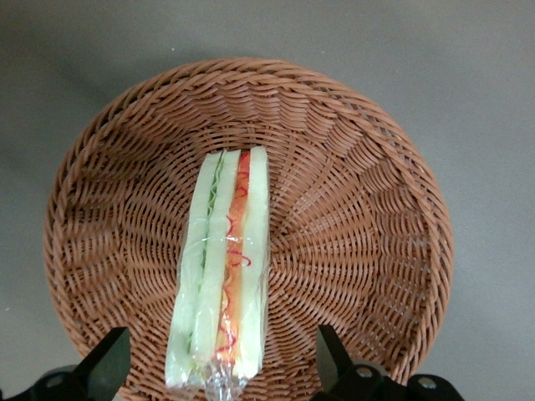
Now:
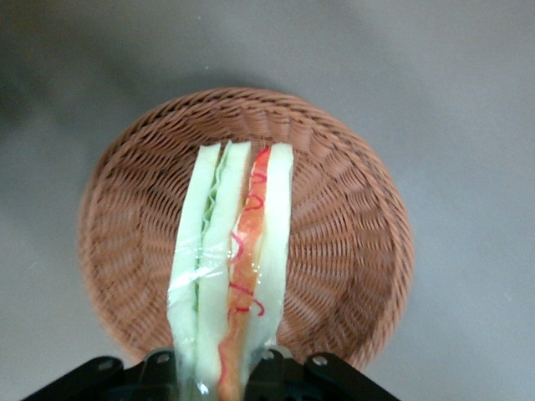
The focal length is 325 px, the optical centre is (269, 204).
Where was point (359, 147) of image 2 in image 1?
[368, 111]
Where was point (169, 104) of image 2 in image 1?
[129, 93]
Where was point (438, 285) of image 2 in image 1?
[479, 266]
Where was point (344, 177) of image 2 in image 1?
[353, 153]
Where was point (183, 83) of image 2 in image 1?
[147, 72]
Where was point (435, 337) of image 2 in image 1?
[484, 329]
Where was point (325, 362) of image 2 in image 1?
on the gripper
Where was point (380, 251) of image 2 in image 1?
[410, 236]
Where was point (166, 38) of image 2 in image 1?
[119, 21]
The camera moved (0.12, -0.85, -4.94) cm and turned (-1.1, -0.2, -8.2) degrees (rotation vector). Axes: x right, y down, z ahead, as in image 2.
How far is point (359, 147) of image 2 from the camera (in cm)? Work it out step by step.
Same point in image 1: (368, 111)
Lens distortion: small
Corrected for the turn = (368, 111) rotated by (1.1, 0.2, 8.2) degrees = (383, 119)
Shift in y = 119 - 147 = -28 px
Pixels from centre = 119 - 204 = -85 px
Depth = (focal length * move down - pixels from centre * move ahead) / shift = (325 * (-0.85) - (-85) * (-4.94)) / (-28) = (-276.25 - 419.9) / (-28) = -696.15 / (-28) = 24.9 cm
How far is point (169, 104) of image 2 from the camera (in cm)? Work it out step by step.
Same point in image 1: (129, 93)
Lens distortion: small
Corrected for the turn = (129, 93) rotated by (1.1, 0.2, 8.2) degrees = (147, 67)
Shift in y = 67 - 104 = -37 px
Pixels from centre = 67 - 204 = -137 px
Depth = (focal length * move down - pixels from centre * move ahead) / shift = (325 * (-0.85) - (-137) * (-4.94)) / (-37) = (-276.25 - 676.78) / (-37) = -953.03 / (-37) = 25.8 cm
